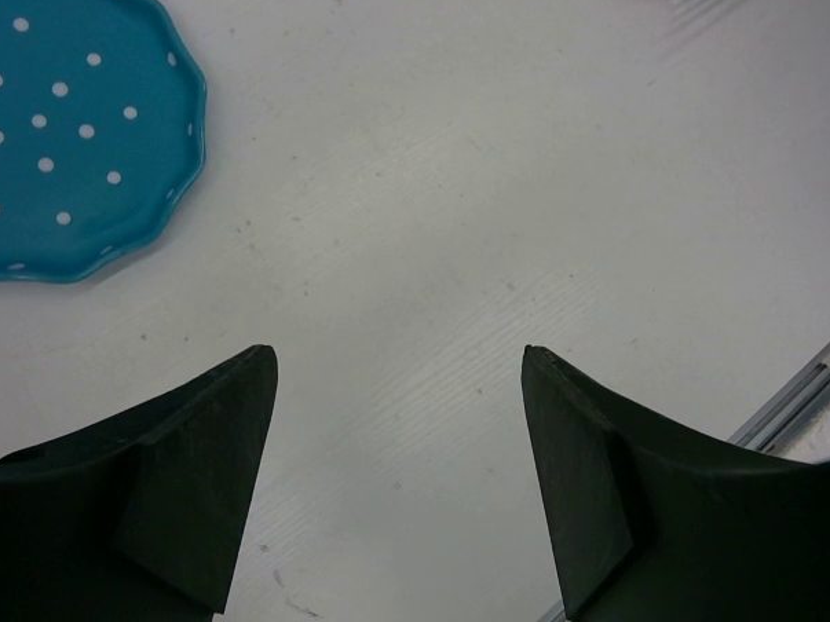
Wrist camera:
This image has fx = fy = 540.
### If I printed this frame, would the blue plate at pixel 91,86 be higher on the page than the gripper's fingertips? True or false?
True

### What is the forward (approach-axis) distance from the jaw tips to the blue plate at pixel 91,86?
213 mm

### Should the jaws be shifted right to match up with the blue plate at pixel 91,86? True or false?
False

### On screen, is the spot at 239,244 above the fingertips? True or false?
True

